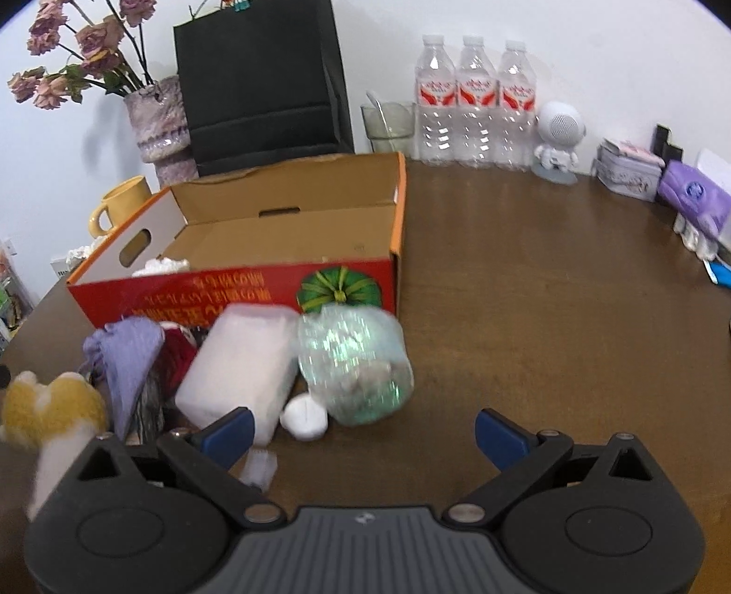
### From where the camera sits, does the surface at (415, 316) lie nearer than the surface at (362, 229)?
Yep

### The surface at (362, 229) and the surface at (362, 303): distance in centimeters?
Roughly 17.0 cm

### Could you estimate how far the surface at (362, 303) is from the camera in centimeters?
Roughly 23.8 cm

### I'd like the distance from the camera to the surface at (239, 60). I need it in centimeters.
Roughly 41.3 cm

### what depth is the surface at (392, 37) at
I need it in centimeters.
Roughly 45.5 cm

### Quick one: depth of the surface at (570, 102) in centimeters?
Roughly 45.5 cm

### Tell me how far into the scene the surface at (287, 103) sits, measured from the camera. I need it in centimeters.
Roughly 45.1 cm

